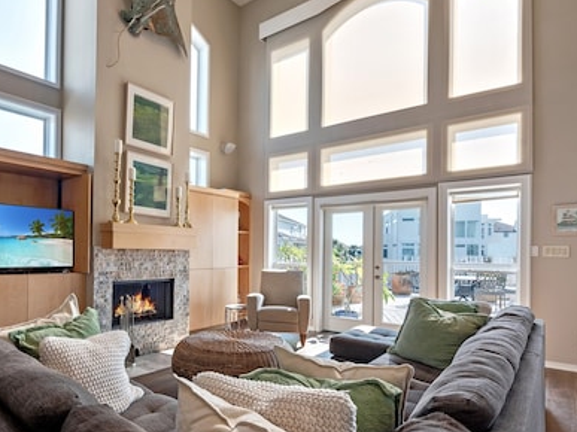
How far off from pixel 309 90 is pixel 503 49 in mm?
2404

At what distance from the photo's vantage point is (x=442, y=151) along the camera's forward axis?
522 centimetres

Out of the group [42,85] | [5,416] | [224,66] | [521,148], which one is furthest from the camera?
[224,66]

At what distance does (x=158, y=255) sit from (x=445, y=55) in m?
4.12

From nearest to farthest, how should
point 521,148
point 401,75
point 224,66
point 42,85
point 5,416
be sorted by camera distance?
1. point 5,416
2. point 42,85
3. point 521,148
4. point 401,75
5. point 224,66

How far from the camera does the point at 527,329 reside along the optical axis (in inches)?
92.6

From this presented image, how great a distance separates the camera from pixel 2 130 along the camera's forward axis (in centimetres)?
373

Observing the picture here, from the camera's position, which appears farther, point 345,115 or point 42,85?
point 345,115

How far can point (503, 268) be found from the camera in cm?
481

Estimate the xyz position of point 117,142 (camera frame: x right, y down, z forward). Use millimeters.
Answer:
(-1742, -739, 3914)

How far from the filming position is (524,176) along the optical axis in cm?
474

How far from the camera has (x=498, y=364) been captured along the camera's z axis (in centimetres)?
150

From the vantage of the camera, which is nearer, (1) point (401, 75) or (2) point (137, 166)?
(2) point (137, 166)

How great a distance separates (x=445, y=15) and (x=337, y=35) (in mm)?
1526

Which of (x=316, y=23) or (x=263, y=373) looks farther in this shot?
(x=316, y=23)

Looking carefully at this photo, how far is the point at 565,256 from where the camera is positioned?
14.8 ft

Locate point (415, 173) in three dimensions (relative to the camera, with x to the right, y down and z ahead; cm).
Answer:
(152, -50, 541)

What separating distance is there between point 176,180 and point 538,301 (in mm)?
4127

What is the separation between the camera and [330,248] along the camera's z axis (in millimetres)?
6015

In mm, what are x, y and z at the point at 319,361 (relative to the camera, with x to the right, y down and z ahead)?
(98, 497, 1357)

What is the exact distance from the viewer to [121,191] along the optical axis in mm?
4028

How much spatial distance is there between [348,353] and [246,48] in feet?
18.5

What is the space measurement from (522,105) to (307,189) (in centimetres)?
264
